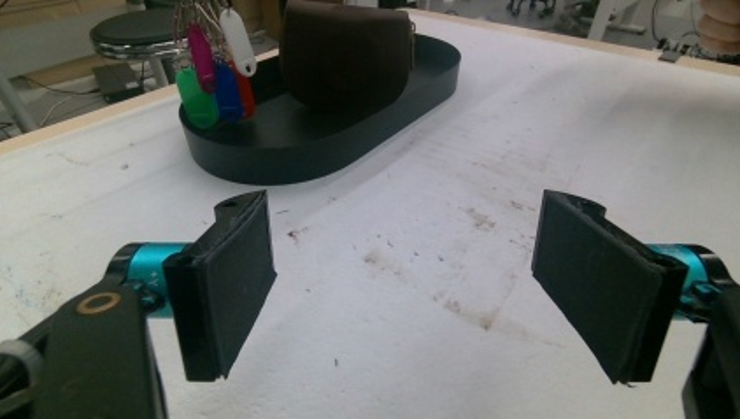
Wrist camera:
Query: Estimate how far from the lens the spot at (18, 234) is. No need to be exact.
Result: Around 23 cm
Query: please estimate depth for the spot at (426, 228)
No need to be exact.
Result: Around 23 cm
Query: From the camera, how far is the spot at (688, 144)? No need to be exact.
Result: Around 31 cm
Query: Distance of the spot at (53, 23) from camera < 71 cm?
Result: No
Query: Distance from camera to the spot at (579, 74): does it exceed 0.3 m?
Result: Yes
